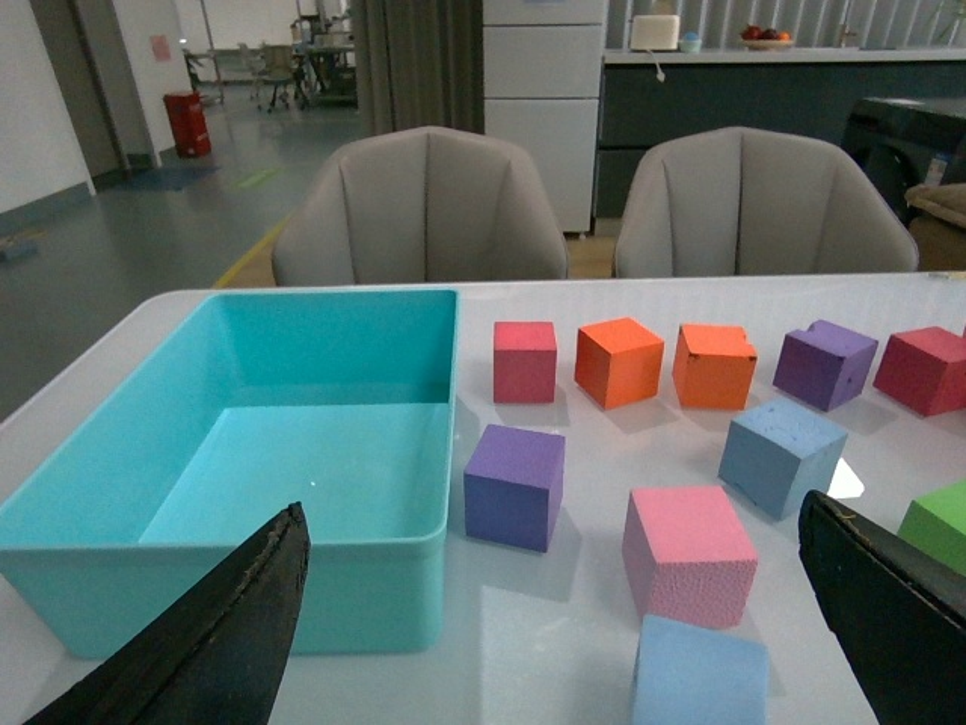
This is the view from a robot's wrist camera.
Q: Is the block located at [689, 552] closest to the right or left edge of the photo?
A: right
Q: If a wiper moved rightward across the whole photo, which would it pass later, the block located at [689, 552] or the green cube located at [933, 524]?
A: the green cube
